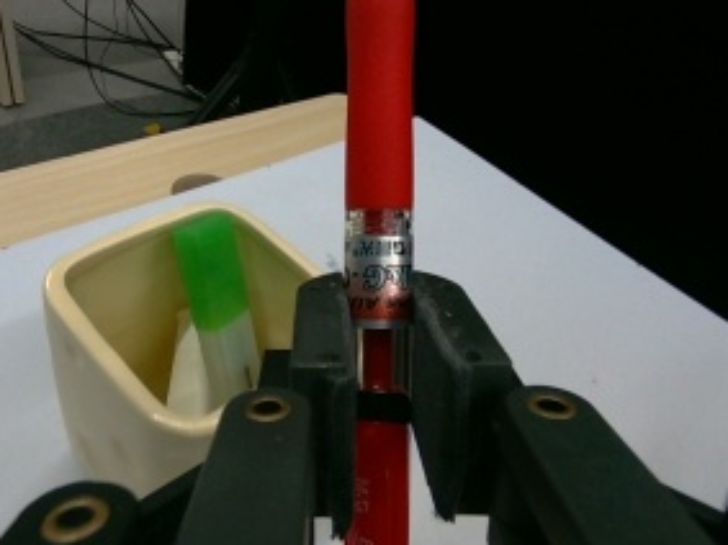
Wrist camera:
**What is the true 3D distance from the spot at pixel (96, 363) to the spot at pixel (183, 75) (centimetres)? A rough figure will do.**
182 cm.

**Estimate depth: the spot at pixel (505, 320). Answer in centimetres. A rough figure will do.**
38 cm.

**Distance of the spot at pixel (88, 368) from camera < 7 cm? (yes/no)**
No.

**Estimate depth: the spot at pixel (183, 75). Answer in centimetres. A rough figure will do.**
177 cm.

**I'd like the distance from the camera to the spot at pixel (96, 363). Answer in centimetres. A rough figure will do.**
15 cm.

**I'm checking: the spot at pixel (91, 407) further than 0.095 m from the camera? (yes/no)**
Yes.

